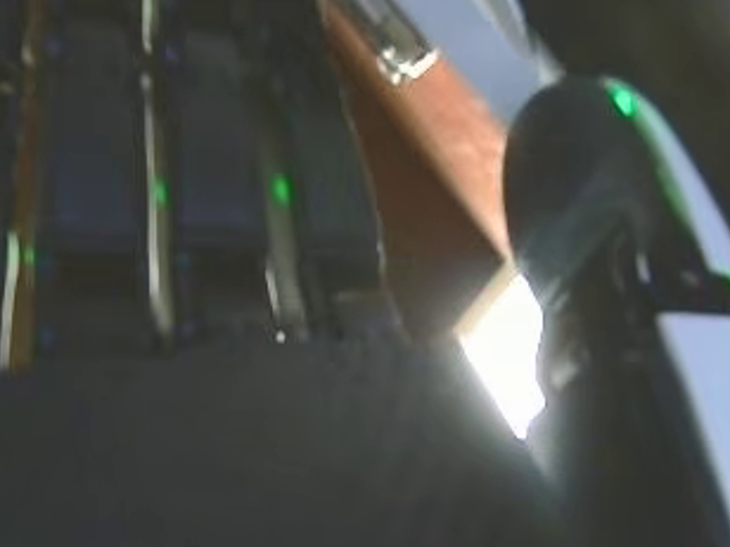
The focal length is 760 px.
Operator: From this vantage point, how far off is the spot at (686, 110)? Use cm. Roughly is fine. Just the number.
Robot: 75
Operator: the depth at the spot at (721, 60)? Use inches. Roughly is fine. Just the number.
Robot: 28
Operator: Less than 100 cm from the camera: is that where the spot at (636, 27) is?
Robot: Yes.
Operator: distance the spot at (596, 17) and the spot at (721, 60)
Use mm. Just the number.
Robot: 135
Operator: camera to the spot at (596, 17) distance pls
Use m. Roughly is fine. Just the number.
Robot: 0.77
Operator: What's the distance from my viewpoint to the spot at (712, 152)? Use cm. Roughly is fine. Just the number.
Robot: 75
